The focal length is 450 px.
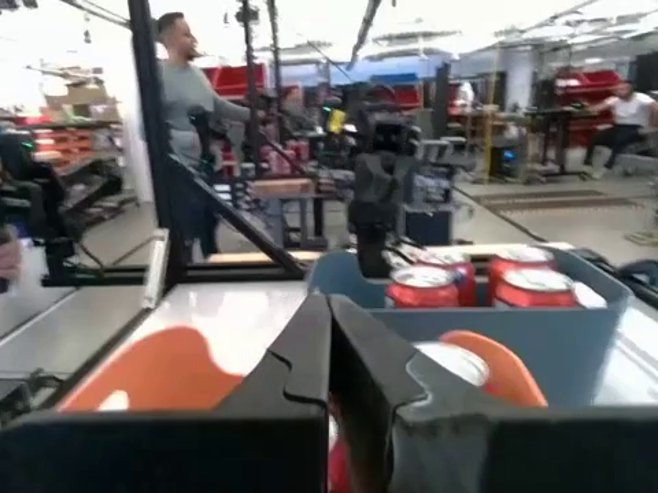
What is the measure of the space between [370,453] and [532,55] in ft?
18.378

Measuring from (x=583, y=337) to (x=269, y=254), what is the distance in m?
0.529

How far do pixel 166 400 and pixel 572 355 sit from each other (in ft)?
1.094

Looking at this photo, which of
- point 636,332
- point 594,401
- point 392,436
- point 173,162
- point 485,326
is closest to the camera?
point 392,436

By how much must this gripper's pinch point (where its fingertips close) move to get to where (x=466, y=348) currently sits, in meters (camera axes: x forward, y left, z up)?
(0.223, -0.099, -0.055)

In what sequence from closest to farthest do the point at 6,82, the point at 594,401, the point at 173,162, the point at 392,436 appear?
the point at 392,436 → the point at 594,401 → the point at 173,162 → the point at 6,82

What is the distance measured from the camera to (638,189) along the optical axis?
476.4 cm

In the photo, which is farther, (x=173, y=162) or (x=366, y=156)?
(x=173, y=162)

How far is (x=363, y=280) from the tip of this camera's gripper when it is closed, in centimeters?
45.2

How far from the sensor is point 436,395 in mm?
62

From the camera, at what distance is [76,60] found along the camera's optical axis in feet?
14.376

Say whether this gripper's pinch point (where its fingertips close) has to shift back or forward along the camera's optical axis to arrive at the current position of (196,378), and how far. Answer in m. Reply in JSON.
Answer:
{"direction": "forward", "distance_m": 0.255}

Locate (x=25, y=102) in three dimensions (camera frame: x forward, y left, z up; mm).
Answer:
(4213, 3085, 1473)

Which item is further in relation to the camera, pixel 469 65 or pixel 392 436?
pixel 469 65

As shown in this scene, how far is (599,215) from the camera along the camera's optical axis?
4.565 m

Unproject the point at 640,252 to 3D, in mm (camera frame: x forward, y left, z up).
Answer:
(3551, -2314, -47)

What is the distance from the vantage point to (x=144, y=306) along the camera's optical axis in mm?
701

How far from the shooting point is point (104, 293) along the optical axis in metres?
0.865

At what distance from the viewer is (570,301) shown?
393 mm

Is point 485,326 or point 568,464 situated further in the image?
point 485,326

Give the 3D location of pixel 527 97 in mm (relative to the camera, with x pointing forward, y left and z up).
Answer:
(4992, -2105, 1595)

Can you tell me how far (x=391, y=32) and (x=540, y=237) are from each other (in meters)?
2.437

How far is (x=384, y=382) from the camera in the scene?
66 mm

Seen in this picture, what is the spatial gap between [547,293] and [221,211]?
55.5 cm

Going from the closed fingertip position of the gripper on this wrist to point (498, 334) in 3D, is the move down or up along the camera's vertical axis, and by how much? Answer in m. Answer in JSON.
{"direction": "down", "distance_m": 0.053}

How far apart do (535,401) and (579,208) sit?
524.8cm

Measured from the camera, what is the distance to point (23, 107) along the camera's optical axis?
13.816ft
